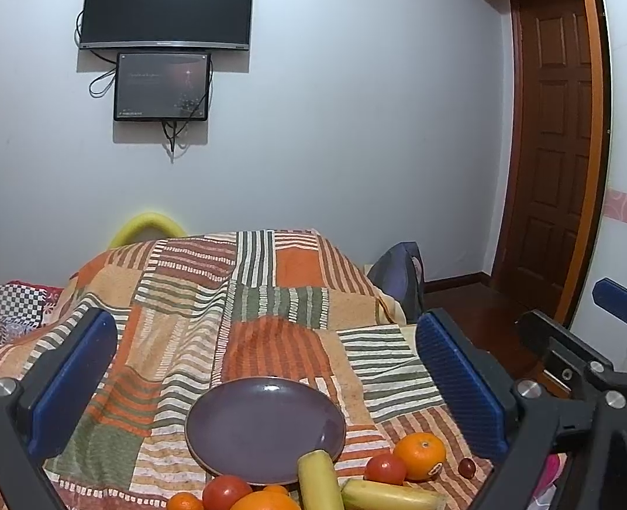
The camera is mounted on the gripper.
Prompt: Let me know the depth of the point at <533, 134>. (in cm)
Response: 182.7 cm

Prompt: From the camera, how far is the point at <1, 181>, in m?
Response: 1.112 m

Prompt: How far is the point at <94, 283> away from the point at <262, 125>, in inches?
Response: 43.3 in

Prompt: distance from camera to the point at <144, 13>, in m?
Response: 1.071 m

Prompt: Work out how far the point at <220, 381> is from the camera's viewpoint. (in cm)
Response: 48.3 cm

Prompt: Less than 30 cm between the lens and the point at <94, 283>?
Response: No

